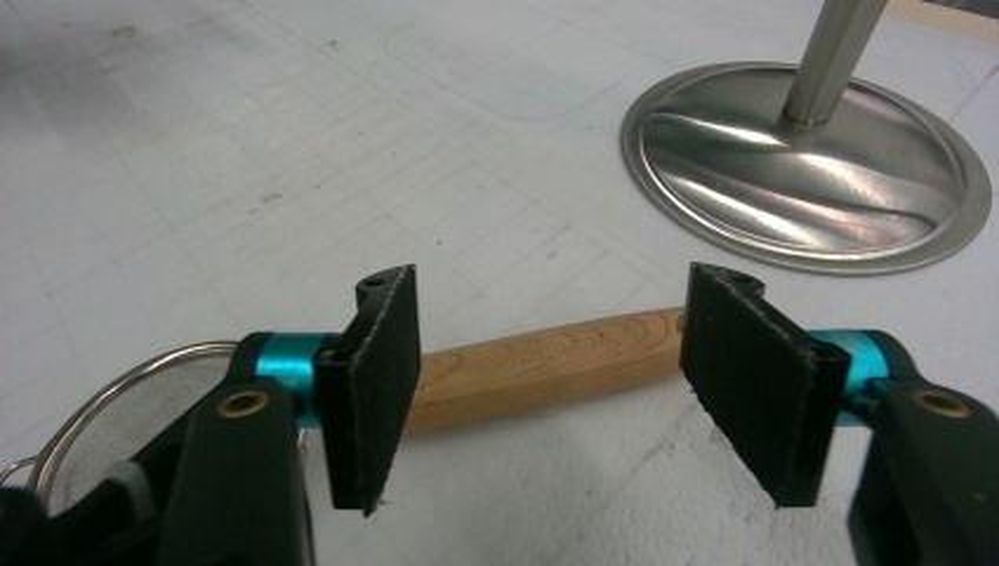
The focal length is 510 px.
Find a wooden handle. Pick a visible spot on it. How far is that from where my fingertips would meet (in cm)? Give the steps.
Where the fingertips would meet: pixel (539, 312), depth ≈ 11.2 cm
Wooden handle: pixel (507, 376), depth ≈ 14.3 cm
Forward = object depth − fingertip depth = 14.3 − 11.2 = 3.1 cm
Right of the fingertips ≈ -0.6 cm
Down from the fingertips ≈ 2.0 cm
Straight-line distance = √(forward² + right² + down²) = √(3.1² + (-0.6)² + 2.0²) = 3.7 cm
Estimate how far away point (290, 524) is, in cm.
4.7
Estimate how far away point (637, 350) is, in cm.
14.8
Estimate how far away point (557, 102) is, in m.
0.26
